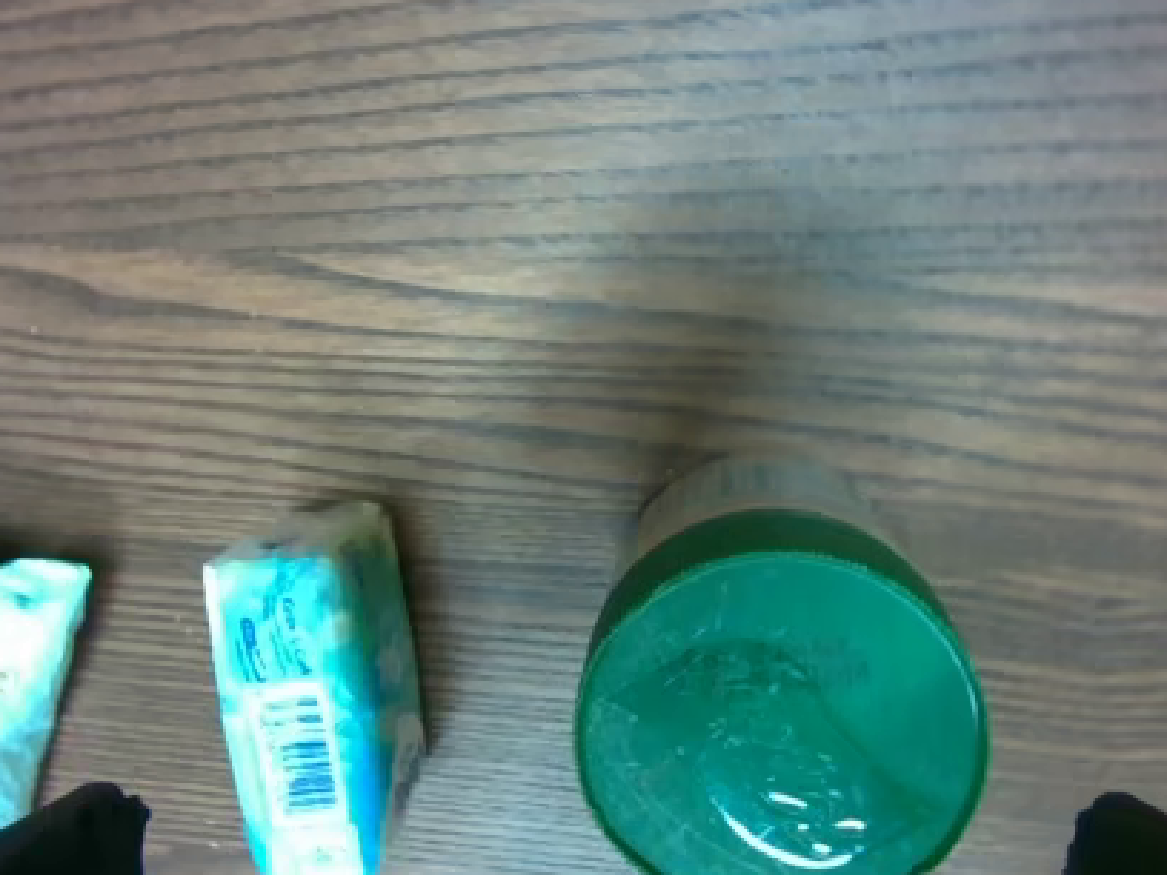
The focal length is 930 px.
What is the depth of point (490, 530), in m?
0.231
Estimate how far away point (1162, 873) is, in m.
0.080
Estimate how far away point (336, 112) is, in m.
0.212
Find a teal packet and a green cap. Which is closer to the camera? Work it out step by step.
Teal packet: pixel (304, 587), depth ≈ 18.5 cm
Green cap: pixel (782, 716), depth ≈ 13.8 cm
Comparison: 13.8 < 18.5
Closer: green cap
